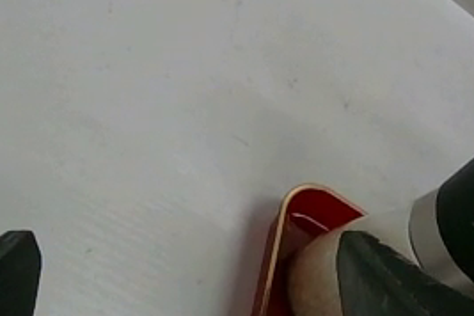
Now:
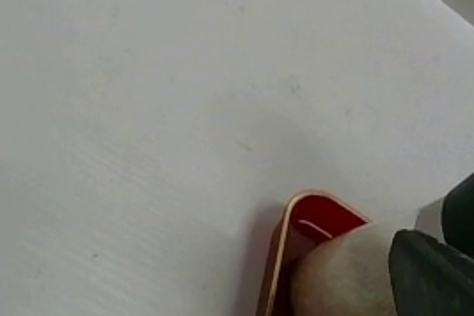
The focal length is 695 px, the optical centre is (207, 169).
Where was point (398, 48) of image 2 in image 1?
[398, 41]
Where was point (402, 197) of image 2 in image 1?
[400, 189]
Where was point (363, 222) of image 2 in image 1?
[359, 215]
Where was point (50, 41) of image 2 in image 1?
[44, 37]
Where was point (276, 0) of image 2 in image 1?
out of view
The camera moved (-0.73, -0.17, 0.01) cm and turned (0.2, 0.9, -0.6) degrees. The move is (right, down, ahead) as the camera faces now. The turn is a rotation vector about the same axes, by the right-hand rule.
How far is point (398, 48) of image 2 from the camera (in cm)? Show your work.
Same point in image 1: (398, 41)
Lens distortion: small
With the camera's turn undone = (398, 41) rotated by (-0.2, -0.9, 0.6) degrees = (388, 46)
Parallax in x = 388 − 398 = -10 px
Pixels from centre = 388 − 207 = 181 px
Depth = (focal length × move right − pixels from centre × move ahead) / parallax = (695 × (-0.73) − 181 × 0.01) / (-10) = (-507.35 − 1.81) / (-10) = -509.16 / (-10) = 50.9 cm
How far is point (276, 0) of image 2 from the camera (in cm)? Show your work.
Same point in image 1: out of view, so can't triangulate
Estimated depth ≈ 44.8 cm
